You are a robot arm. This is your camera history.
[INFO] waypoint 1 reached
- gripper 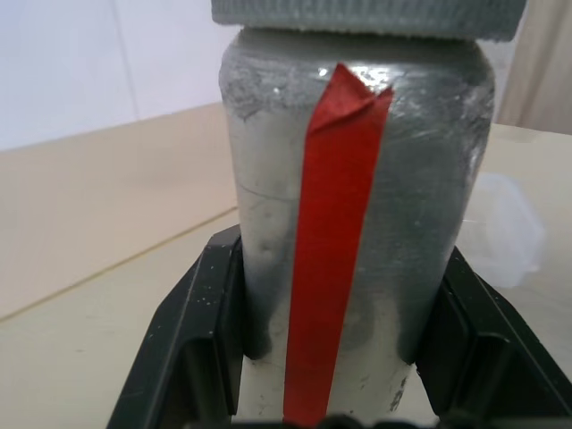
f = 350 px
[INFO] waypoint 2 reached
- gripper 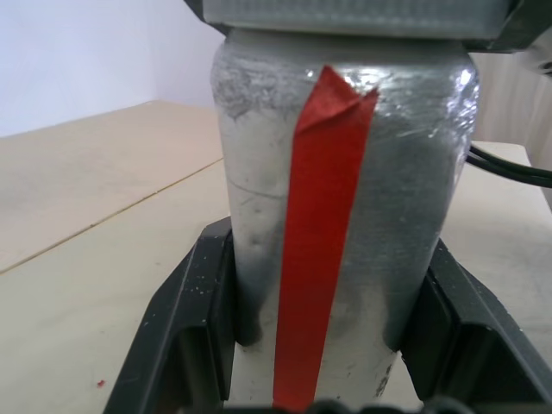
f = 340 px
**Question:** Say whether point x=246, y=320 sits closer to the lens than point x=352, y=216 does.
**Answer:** nope

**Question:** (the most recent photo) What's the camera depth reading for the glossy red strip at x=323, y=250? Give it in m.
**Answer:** 0.058

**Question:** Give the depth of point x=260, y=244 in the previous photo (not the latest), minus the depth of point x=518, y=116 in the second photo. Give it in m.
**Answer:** -0.828

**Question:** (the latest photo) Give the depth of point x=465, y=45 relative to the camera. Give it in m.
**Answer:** 0.060

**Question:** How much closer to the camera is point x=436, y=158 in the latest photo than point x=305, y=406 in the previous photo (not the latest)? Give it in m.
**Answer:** 0.021

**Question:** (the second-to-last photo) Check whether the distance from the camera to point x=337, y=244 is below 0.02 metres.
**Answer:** nope

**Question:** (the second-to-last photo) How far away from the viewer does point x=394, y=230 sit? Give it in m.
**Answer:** 0.056

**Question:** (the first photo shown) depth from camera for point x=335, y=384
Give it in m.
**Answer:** 0.072

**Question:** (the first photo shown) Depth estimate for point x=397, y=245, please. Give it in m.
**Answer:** 0.057

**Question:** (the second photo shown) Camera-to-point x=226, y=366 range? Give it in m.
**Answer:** 0.067

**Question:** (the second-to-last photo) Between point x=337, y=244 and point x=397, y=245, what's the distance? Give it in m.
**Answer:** 0.010

